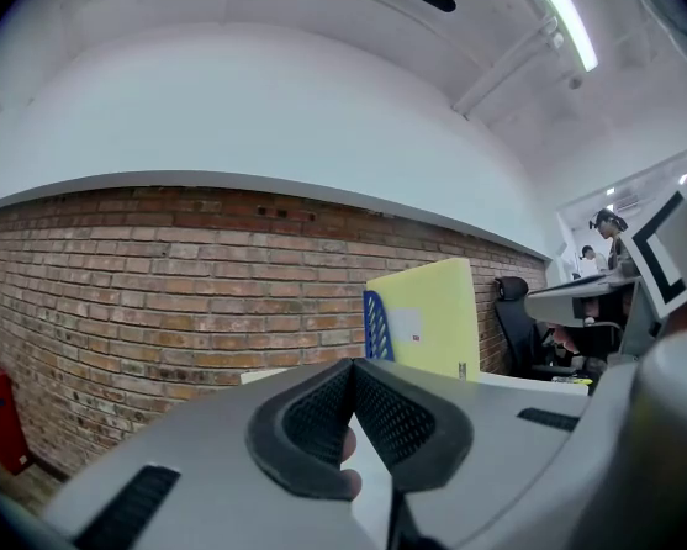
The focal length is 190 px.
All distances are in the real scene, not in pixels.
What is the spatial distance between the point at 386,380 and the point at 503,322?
1303 millimetres

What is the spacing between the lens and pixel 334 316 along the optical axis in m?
0.676

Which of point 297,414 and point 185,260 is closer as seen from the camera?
point 297,414

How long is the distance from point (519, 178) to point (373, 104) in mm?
2164

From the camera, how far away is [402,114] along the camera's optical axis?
87.2 cm

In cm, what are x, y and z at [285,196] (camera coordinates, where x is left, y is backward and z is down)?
(23.0, -68.4, -30.6)

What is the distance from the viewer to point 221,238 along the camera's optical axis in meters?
0.582

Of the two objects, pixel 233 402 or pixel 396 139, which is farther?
pixel 396 139

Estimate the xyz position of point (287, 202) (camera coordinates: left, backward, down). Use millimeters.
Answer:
(218, -684, -279)

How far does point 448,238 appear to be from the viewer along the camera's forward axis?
97.6 centimetres

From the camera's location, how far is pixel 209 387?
48.3 cm

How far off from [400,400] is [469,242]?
1293 millimetres

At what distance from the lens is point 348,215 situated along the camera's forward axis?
0.767m

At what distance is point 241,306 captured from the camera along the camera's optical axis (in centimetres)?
57.0

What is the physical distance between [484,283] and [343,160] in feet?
3.726

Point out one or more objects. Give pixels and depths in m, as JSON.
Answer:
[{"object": "folder", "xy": [423, 317], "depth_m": 0.275}, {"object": "holder", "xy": [374, 327], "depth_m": 0.378}]

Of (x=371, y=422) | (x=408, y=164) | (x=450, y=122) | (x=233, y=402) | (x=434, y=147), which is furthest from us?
(x=450, y=122)

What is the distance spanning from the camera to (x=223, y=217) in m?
0.594
